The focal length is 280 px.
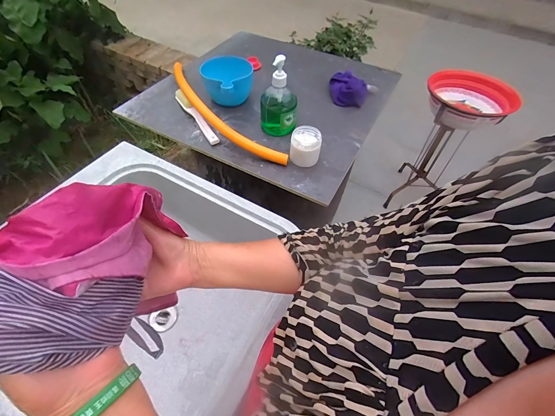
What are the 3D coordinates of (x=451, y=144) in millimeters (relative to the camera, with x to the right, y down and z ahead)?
(895, -327, 1458)

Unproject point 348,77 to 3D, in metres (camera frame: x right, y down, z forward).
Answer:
(0.201, -0.372, 0.802)

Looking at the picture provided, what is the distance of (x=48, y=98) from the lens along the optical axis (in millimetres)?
1662

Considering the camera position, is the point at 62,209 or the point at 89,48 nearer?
the point at 62,209

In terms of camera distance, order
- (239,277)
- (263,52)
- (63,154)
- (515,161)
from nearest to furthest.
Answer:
(515,161) < (239,277) < (263,52) < (63,154)

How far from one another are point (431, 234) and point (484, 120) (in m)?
1.377

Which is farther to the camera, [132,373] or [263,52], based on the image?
[263,52]

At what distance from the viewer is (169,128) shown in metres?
0.699

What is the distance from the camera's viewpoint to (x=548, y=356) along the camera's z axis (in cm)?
12.5

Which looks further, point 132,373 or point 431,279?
point 132,373

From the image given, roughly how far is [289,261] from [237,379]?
0.202m

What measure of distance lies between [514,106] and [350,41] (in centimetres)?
96.8

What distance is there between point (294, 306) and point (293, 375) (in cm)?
6.2

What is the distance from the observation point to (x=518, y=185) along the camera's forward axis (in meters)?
0.179

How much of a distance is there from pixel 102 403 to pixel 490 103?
195.1 centimetres

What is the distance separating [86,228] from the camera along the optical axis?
8.49 inches

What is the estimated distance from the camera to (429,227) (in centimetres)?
21.4

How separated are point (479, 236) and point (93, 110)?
2558 mm

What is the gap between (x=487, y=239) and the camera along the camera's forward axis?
0.578 feet

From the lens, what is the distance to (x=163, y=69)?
5.973 ft

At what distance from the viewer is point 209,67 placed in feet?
2.379

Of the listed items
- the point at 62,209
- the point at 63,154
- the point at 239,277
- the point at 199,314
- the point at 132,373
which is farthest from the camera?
the point at 63,154

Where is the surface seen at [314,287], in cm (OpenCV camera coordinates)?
(3.7, 7.8, 27.6)
